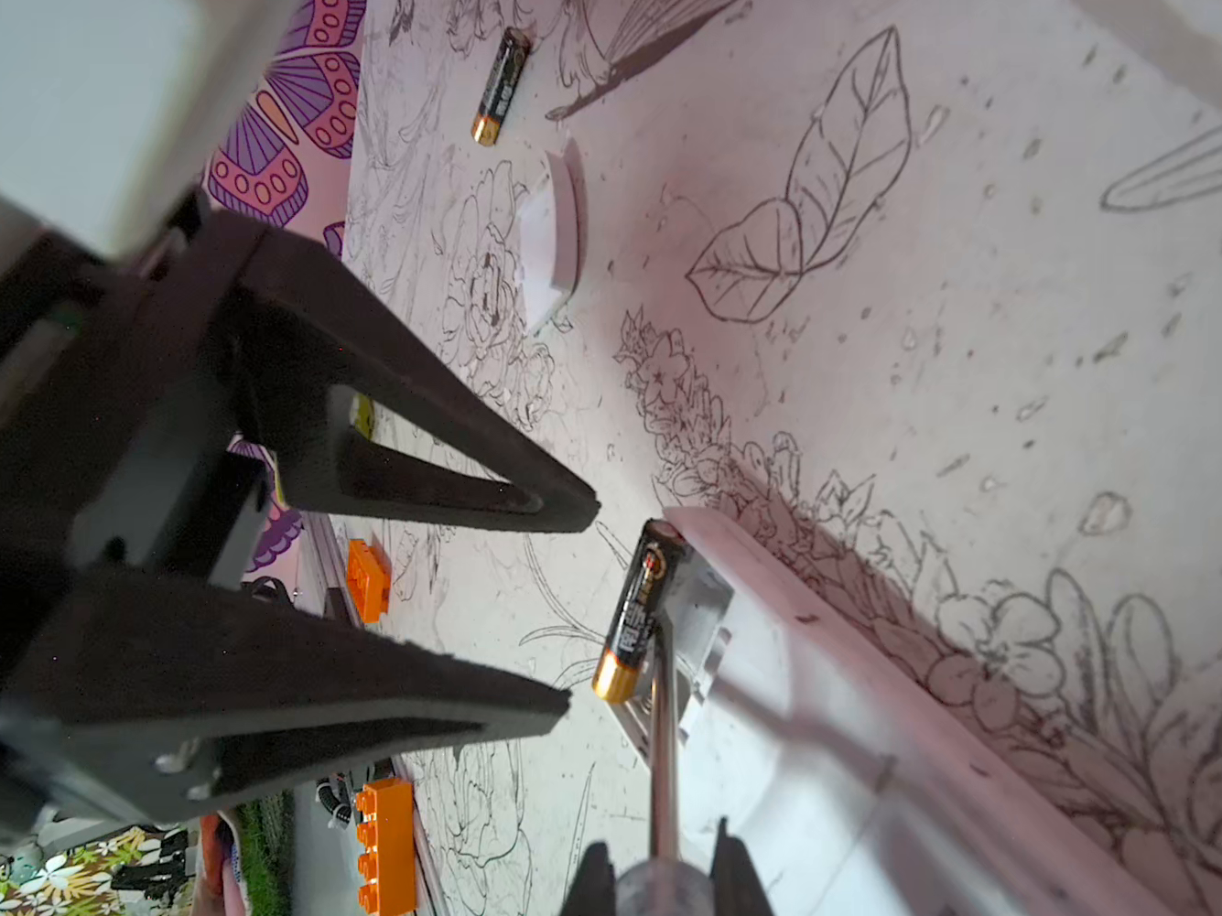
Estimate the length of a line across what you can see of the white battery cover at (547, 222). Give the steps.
Physical size ≈ 6.2 cm
Edge pixels: (546, 152), (549, 318)
Size in pixels = √((549 − 546)² + (318 − 152)²) = 166 px
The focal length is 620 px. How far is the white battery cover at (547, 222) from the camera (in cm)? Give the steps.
Depth = focal length × physical size ÷ size in pixels = 620 × 6.2 ÷ 166 = 23.2 cm
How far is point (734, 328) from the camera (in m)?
0.150
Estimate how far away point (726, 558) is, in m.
0.128
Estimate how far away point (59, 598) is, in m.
0.086
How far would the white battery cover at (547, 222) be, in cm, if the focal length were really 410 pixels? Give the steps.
Depth = focal length × physical size ÷ size in pixels = 410 × 6.2 ÷ 166 = 15.3 cm
